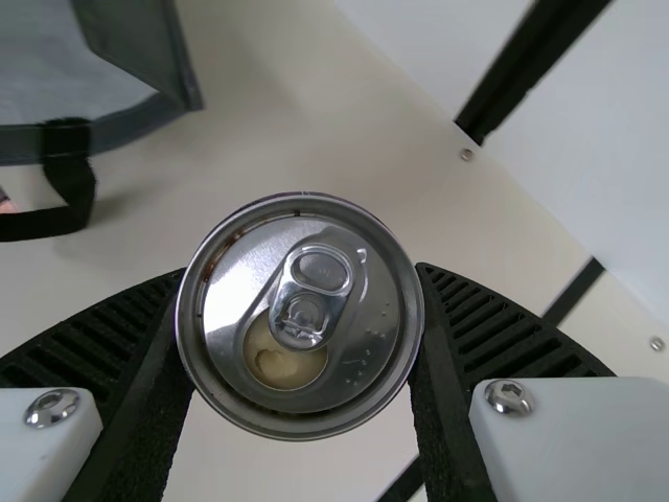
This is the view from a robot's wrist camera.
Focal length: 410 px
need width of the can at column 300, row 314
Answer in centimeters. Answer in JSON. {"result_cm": 5.4}
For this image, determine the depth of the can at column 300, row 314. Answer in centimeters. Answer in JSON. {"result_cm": 8.9}
